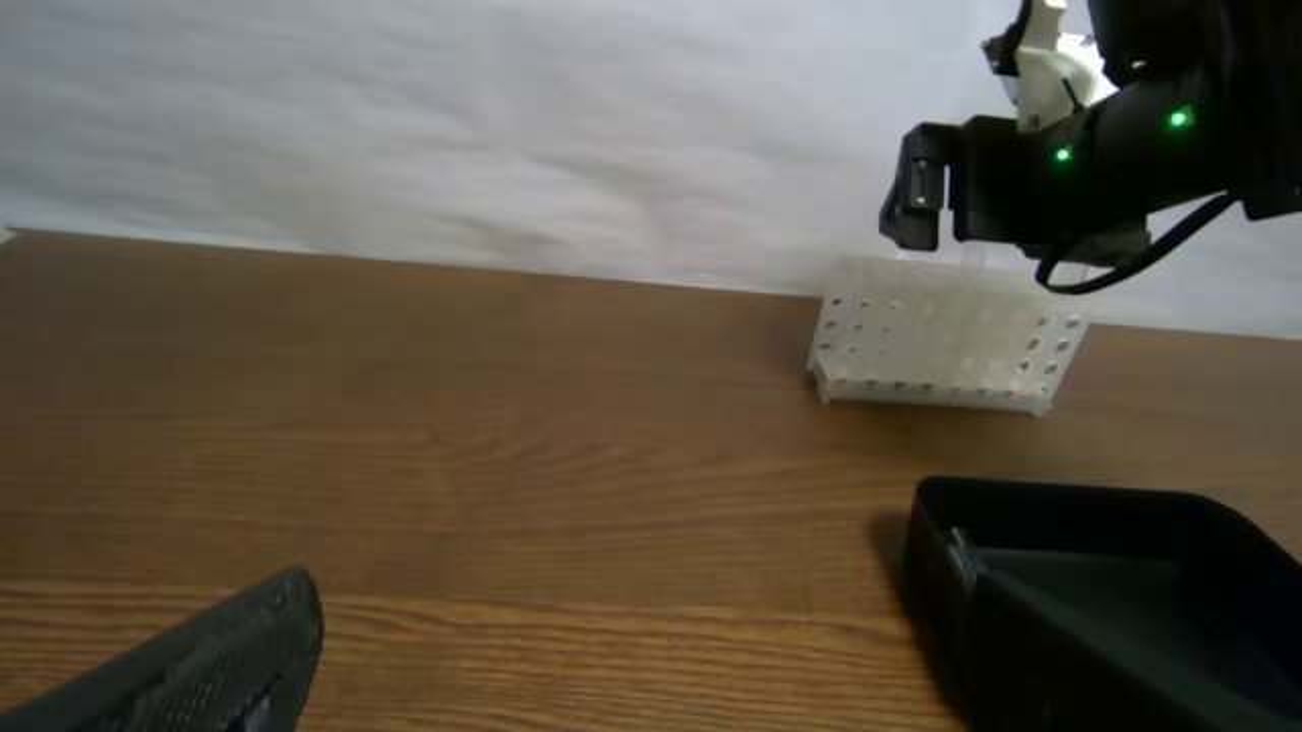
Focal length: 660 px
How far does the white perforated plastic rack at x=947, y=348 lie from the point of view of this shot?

~47.0 cm

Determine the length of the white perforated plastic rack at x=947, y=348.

~18.6 cm

